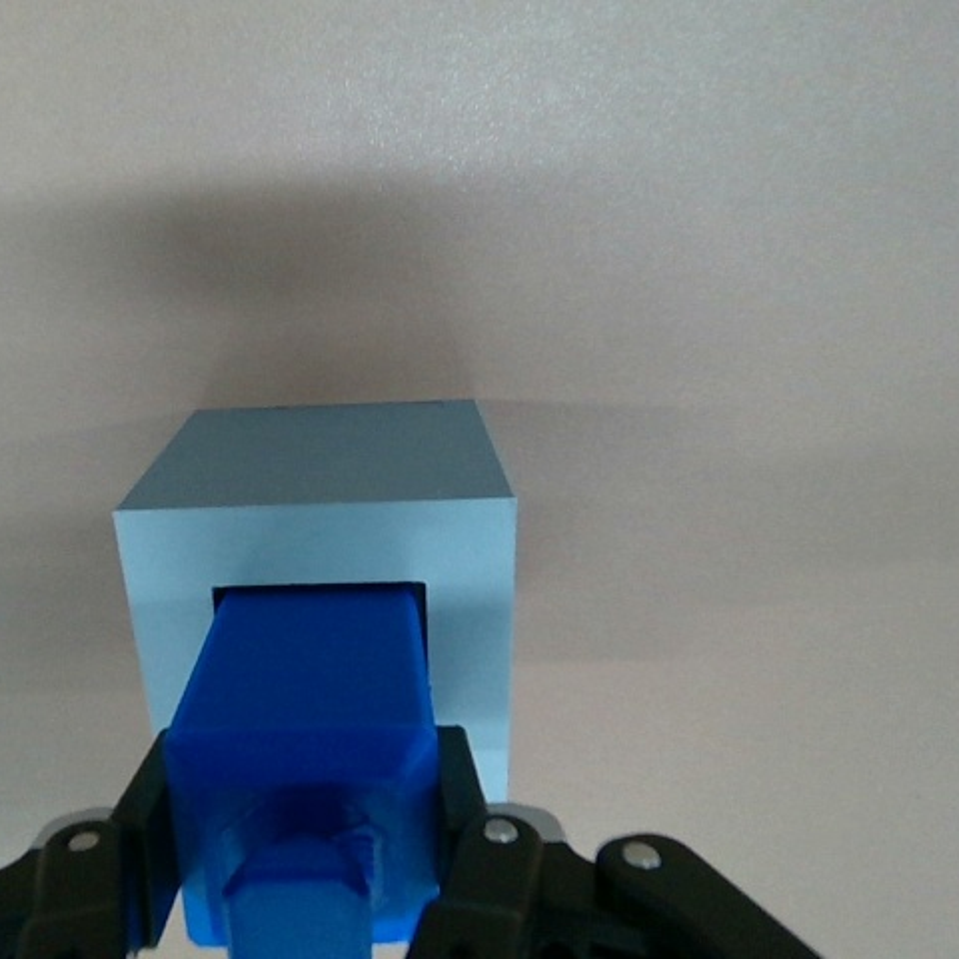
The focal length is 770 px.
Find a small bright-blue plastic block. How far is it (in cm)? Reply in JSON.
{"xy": [302, 738], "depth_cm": 13.1}
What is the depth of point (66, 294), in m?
0.232
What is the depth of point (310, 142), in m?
0.216
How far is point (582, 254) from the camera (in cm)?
22.6
